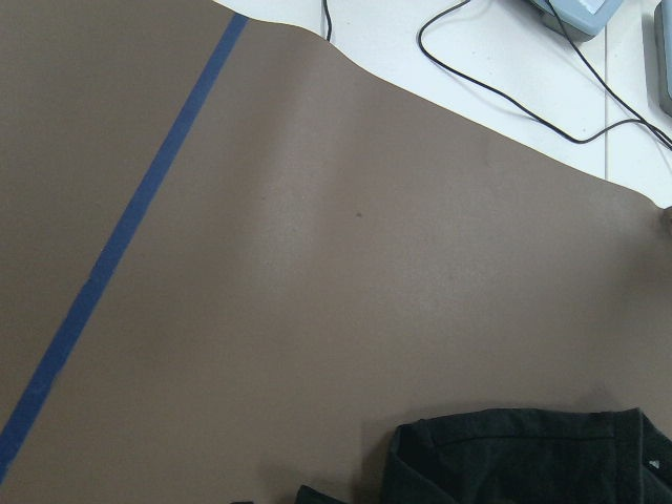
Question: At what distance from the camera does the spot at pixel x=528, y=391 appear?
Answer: 30.0cm.

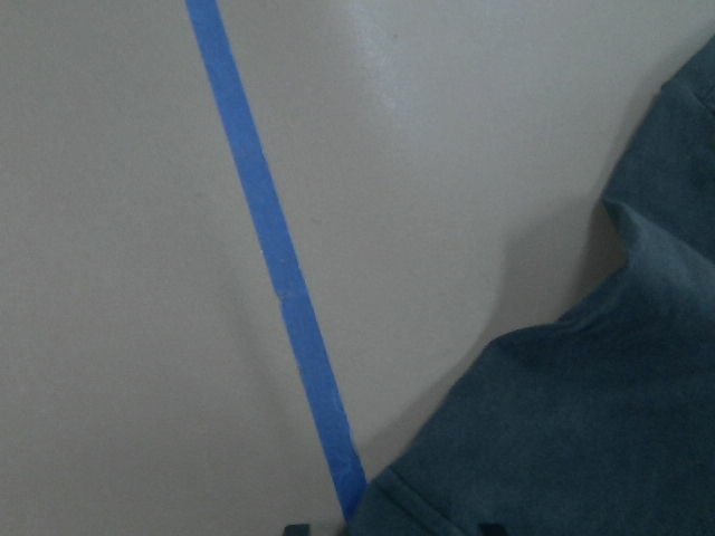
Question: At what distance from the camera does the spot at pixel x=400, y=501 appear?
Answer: 15.9cm.

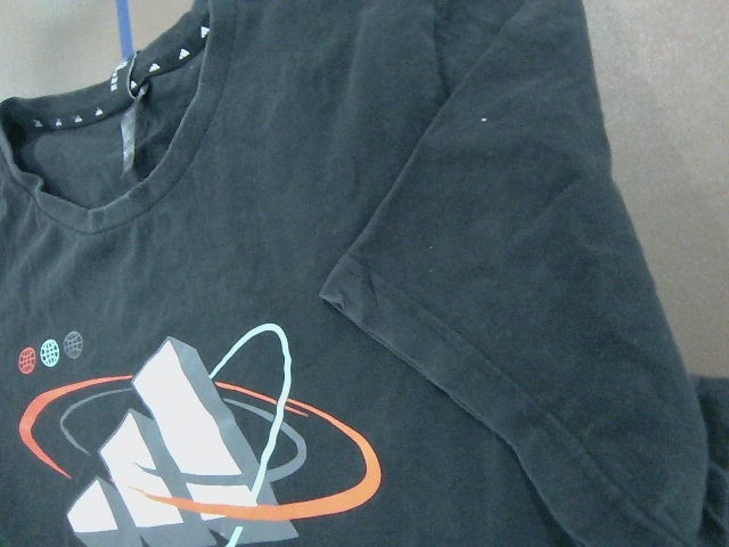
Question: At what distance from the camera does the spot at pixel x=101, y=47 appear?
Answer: 35.5cm.

